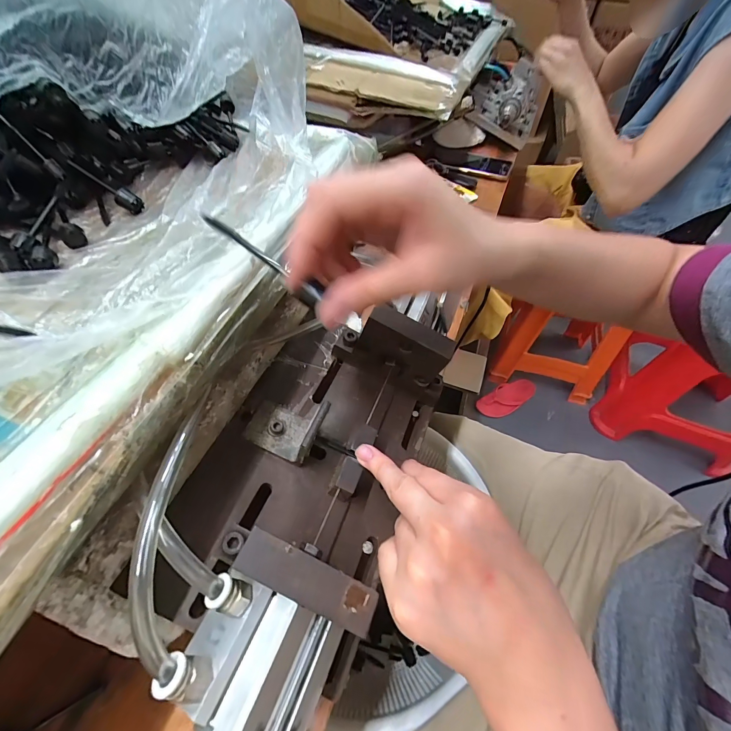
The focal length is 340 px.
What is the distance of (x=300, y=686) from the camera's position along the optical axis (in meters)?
0.164

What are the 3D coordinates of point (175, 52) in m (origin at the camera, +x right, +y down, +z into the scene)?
(-0.146, -0.241, 0.260)

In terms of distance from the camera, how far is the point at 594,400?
3.674ft

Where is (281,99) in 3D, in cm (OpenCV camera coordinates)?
(-6.9, -22.0, 27.9)

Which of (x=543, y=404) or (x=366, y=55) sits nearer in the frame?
(x=366, y=55)

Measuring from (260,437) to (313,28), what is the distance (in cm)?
81.7

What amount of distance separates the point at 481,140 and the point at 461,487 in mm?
804

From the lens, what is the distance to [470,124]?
709 millimetres

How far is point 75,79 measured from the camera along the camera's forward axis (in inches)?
10.15

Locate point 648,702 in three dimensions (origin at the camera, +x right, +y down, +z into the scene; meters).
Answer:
(0.192, 0.229, 0.229)

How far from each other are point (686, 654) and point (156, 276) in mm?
435

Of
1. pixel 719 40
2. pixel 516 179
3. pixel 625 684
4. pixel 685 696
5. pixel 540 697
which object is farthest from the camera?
pixel 516 179

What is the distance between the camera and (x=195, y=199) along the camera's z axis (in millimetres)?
271

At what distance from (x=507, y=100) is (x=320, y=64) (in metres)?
0.371

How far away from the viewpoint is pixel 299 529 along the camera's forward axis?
0.235 meters

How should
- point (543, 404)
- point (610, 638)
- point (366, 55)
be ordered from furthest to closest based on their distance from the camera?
point (543, 404) > point (366, 55) > point (610, 638)

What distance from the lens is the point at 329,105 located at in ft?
1.933

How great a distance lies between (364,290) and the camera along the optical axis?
175mm

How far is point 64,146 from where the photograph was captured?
0.280 meters

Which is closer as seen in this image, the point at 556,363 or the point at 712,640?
the point at 712,640

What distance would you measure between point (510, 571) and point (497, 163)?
32.42 inches

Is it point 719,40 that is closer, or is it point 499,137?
point 719,40

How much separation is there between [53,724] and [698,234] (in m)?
1.089
